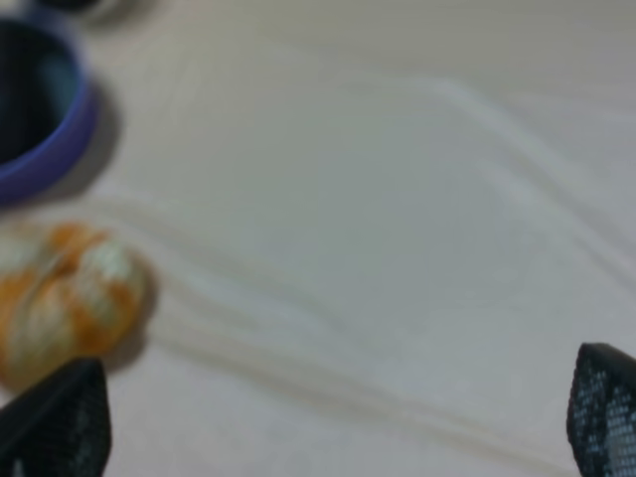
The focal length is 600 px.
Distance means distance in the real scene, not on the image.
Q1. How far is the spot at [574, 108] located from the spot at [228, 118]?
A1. That's roughly 26.3cm.

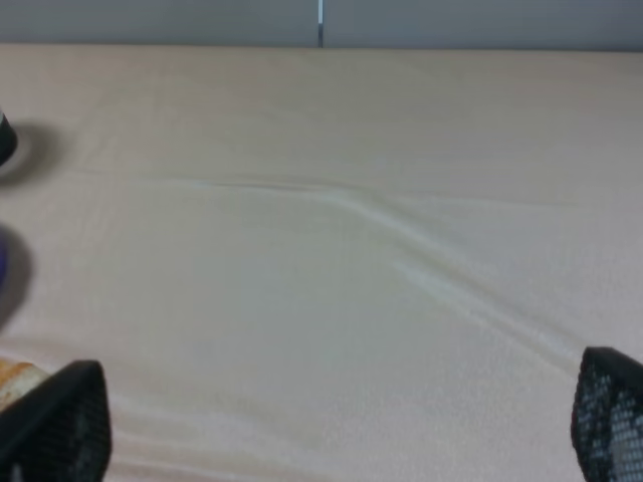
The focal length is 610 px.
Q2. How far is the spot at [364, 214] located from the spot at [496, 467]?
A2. That's roughly 22.6cm.

